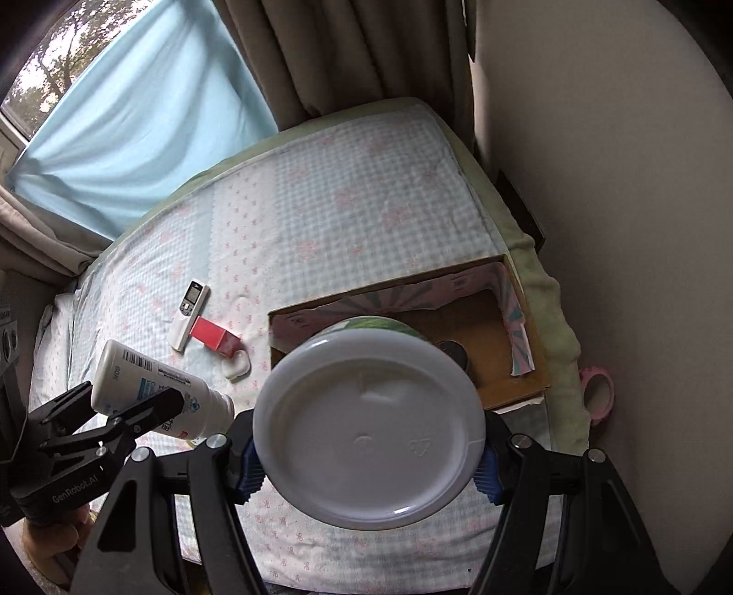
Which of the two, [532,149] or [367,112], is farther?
[367,112]

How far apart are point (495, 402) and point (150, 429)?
30.4 cm

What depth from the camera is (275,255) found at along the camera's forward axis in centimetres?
50.0

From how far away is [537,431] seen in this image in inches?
12.37

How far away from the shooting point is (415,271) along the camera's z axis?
1.398 ft

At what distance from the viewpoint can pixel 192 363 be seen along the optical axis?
486 millimetres

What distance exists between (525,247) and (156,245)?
893 millimetres

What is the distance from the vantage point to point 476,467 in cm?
6.9

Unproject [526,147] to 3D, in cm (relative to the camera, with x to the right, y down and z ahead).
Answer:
(36.1, -37.5, 48.1)

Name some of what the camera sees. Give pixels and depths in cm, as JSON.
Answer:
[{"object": "bottle", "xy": [155, 386], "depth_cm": 12.7}]

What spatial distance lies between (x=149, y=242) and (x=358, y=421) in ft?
2.932

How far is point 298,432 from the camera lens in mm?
69

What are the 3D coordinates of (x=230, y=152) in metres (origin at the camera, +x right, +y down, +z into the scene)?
(-0.513, -0.601, 0.838)

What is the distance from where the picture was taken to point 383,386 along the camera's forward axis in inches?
2.68

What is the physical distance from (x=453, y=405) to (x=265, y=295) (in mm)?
466

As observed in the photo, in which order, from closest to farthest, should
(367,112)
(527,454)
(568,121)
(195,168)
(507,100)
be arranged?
(527,454)
(568,121)
(507,100)
(367,112)
(195,168)

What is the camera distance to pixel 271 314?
35.6 cm

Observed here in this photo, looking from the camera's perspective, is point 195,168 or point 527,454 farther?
point 195,168
